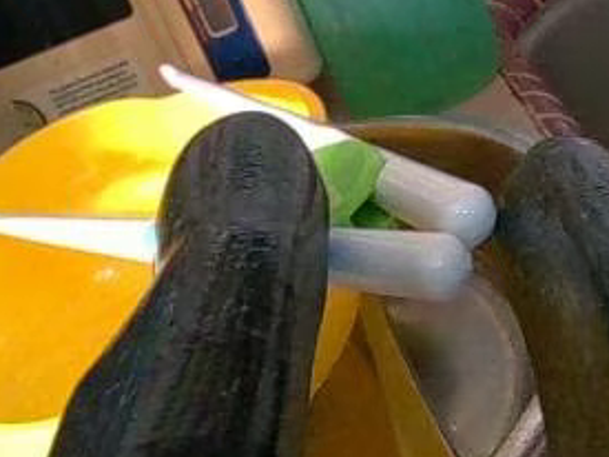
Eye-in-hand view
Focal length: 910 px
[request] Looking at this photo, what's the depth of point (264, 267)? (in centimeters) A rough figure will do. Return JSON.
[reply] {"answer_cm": 7}
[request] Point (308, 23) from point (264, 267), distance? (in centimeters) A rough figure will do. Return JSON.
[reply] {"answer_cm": 24}
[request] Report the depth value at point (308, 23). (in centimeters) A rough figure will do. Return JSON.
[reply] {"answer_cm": 30}
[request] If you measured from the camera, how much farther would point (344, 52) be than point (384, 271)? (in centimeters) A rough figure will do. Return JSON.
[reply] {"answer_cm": 20}
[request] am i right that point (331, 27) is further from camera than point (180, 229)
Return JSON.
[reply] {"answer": true}
